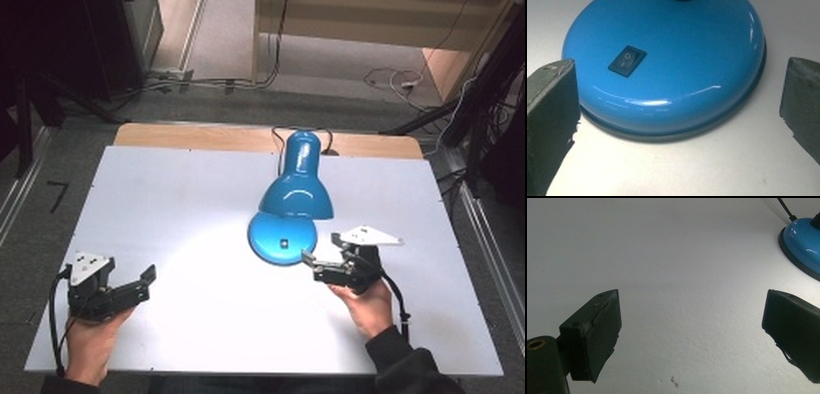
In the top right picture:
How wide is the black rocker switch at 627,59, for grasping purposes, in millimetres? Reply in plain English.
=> The black rocker switch at 627,59 is approximately 21 mm in width.
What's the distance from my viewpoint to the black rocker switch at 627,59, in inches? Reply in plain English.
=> From the lens, the black rocker switch at 627,59 is about 6.6 in away.
